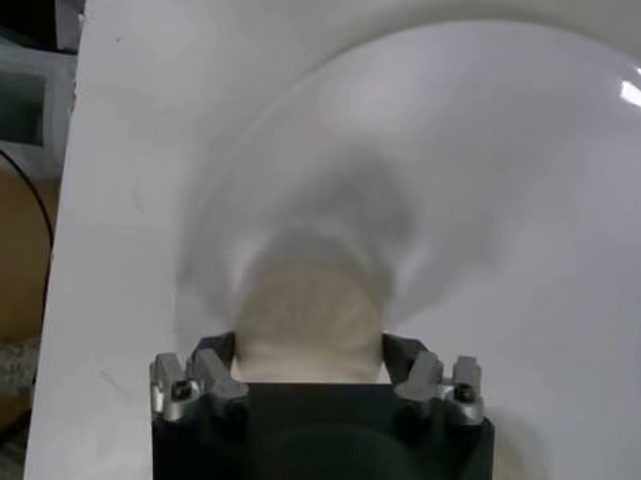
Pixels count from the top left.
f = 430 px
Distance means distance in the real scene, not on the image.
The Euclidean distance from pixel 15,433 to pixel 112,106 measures 68.6 centimeters.
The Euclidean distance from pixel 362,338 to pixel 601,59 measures 18.2 centimeters.
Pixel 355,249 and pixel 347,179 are 3.9 centimeters apart.
